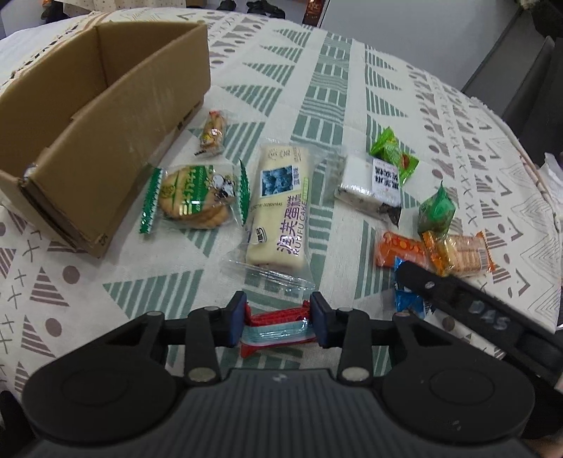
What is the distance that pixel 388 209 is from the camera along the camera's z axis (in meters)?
0.208

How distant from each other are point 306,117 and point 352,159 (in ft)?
0.277

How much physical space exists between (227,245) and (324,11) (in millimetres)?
1618

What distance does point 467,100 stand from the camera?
0.410 meters

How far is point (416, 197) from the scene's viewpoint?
9.79 inches

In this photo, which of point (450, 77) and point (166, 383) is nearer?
point (166, 383)

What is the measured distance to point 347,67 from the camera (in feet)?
1.144

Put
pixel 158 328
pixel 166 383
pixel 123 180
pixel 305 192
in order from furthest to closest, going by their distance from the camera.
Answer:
pixel 305 192, pixel 123 180, pixel 158 328, pixel 166 383

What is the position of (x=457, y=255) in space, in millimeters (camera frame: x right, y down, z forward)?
(159, 19, 194)

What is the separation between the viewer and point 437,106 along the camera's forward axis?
35.6 cm

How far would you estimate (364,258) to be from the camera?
0.201 metres

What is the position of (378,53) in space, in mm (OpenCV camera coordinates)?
(198, -363, 404)

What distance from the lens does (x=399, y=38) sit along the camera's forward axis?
3.253ft

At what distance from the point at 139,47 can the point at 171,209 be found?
183 mm

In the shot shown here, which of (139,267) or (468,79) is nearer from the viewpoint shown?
(139,267)

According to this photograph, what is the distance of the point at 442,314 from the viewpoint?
7.54 inches

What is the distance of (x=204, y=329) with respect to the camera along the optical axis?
0.082 meters

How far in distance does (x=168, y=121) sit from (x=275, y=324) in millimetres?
166

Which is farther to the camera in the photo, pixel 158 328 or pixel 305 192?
pixel 305 192

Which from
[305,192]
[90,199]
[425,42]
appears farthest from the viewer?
[425,42]

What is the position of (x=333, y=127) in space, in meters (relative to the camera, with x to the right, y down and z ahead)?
(0.060, -0.118, 0.268)

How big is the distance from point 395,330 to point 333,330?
25 millimetres

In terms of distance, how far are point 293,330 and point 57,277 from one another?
0.597ft
